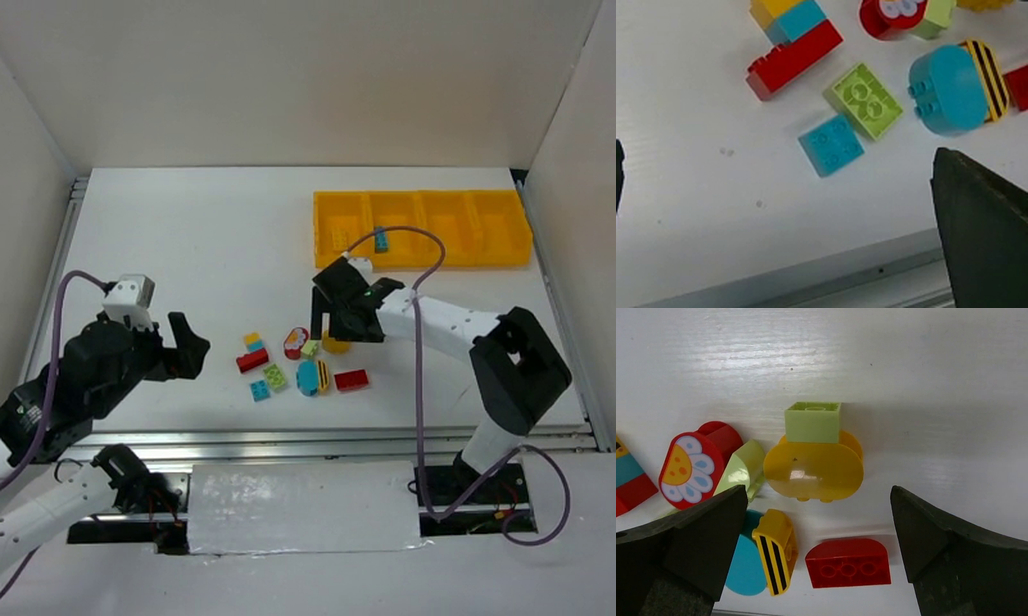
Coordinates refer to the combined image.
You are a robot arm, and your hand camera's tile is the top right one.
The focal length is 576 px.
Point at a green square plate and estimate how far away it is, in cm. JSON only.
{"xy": [866, 99], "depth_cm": 40.3}
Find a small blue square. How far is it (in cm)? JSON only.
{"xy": [829, 146], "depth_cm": 38.6}
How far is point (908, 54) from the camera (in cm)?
43.5
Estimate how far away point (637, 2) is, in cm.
38.3
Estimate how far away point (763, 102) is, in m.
0.40
